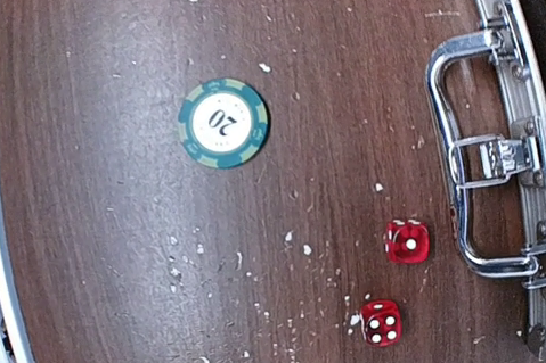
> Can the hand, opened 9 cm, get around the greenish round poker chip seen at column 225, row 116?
yes
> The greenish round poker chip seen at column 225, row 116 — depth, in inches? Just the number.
6.4
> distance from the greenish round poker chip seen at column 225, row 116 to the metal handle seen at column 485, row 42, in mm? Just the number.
115
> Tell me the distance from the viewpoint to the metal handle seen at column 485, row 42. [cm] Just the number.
12.5
